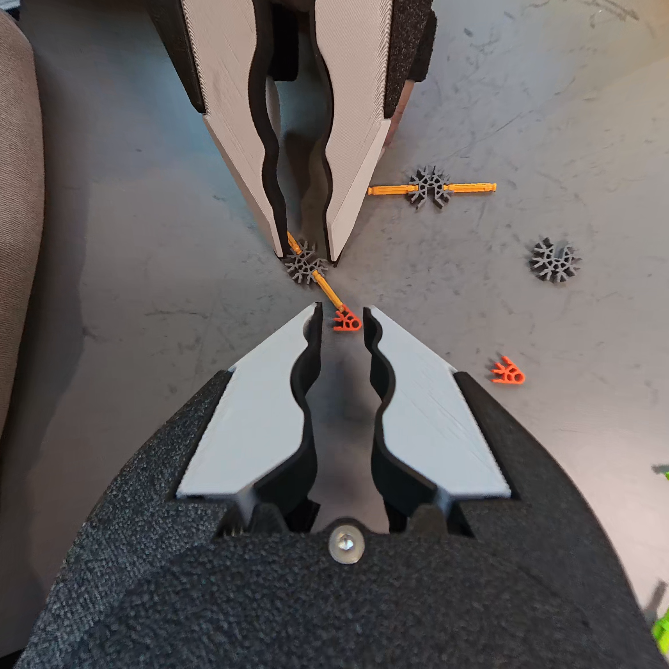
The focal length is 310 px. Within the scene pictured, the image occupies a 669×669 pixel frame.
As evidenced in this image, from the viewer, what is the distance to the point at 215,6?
106 mm

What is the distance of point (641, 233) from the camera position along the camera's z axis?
14.7 centimetres

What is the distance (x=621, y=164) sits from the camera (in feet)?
0.494

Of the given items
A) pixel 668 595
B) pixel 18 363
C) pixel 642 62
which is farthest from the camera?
pixel 18 363

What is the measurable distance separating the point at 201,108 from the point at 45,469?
0.201 metres

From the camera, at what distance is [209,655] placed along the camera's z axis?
1.58 inches

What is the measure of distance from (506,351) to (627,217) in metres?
0.087

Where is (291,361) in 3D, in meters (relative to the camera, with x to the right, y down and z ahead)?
(-0.013, 0.009, 0.100)

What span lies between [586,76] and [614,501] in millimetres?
208

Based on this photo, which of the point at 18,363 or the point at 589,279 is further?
the point at 18,363

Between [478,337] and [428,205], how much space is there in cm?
7.2

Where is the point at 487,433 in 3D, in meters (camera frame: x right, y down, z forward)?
(0.037, 0.024, 0.074)

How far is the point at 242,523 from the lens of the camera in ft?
0.207

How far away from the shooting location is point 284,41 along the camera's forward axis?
135mm

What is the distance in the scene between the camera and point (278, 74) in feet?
0.471

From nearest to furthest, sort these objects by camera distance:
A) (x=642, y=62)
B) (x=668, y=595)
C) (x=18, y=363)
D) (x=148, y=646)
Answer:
(x=148, y=646)
(x=668, y=595)
(x=642, y=62)
(x=18, y=363)

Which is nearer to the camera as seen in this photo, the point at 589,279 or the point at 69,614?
the point at 69,614

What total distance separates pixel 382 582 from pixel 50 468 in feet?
0.699

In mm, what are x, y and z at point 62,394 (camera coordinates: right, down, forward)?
(-150, 34, 181)

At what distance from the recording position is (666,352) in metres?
0.141

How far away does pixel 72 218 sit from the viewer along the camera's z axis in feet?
0.619

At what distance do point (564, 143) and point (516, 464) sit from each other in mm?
169

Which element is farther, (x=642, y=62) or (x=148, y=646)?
(x=642, y=62)
